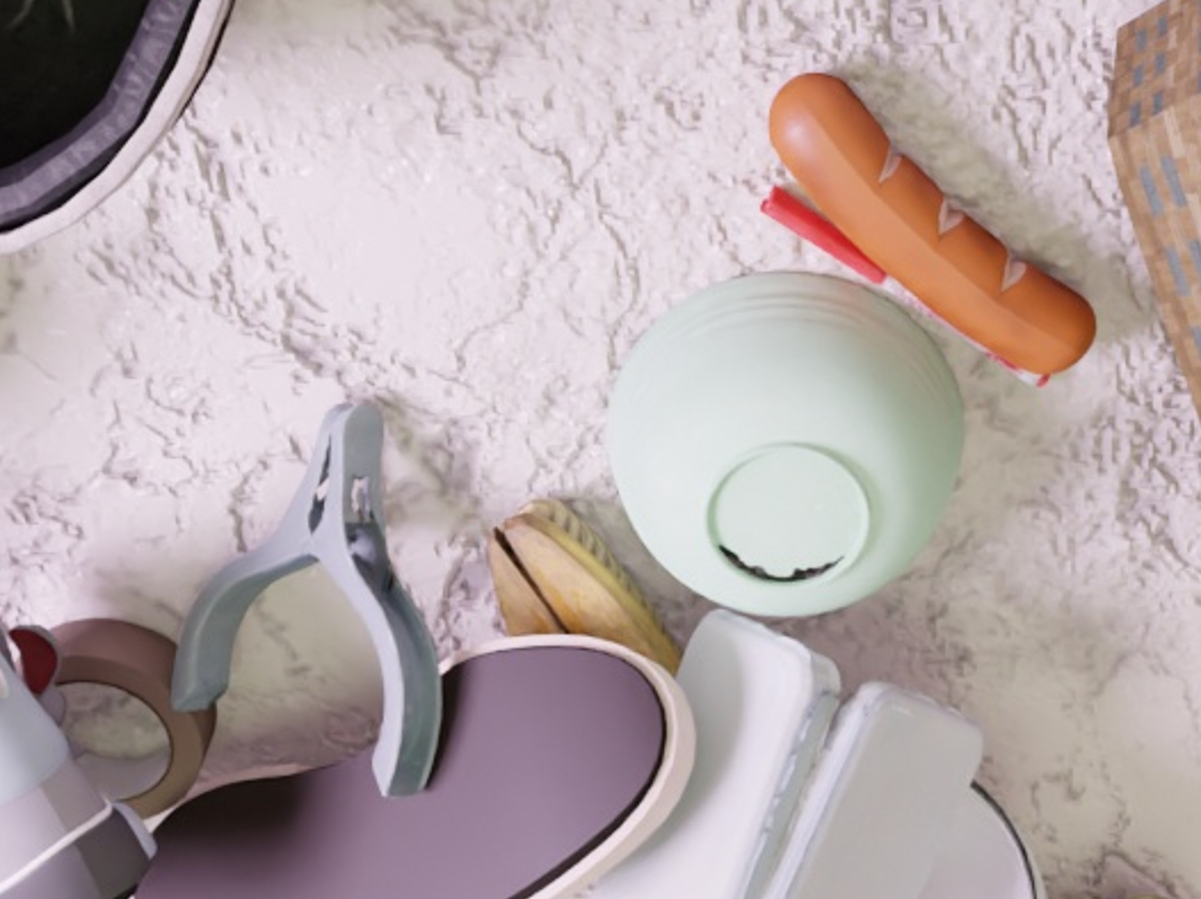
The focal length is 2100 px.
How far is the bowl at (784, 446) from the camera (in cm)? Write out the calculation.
Endpoints: (604, 440), (965, 440)
True span ≈ 14.7 cm
Span in the image = 965 - 604 = 361 px
Distance = focal length · true span / span in the image = 2100 · 14.7 / 361 = 85.5 cm
